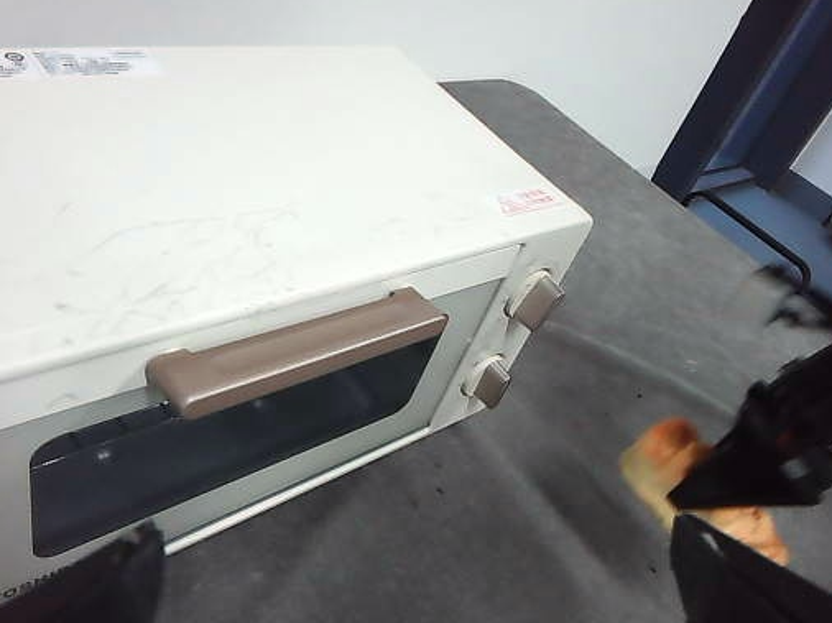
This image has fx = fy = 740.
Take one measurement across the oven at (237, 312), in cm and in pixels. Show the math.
True span ≈ 27.8 cm
Opposite edges: (237, 50), (237, 523)
Span in the image = 523 − 50 = 473 px
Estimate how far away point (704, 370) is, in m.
0.744
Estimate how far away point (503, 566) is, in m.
0.500
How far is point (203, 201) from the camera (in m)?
0.332
